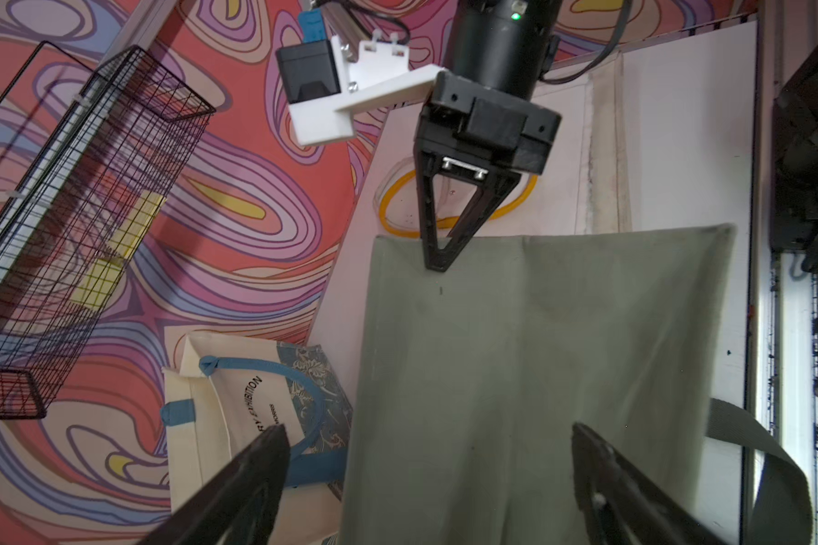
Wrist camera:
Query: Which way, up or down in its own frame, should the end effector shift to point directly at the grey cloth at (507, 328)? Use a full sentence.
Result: For pointing at the grey cloth at (507, 328), the required vertical shift in the end effector's frame is down.
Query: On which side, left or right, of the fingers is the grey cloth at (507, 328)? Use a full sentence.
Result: For alignment with the grey cloth at (507, 328), the direction of travel is right.
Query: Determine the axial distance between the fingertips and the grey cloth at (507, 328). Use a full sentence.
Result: The gripper's remaining advance to be level with the grey cloth at (507, 328) is 11.0 centimetres.
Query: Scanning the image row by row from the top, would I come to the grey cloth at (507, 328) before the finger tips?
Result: Yes.
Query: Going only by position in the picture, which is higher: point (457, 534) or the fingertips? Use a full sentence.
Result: In the picture, the fingertips appear higher than point (457, 534).
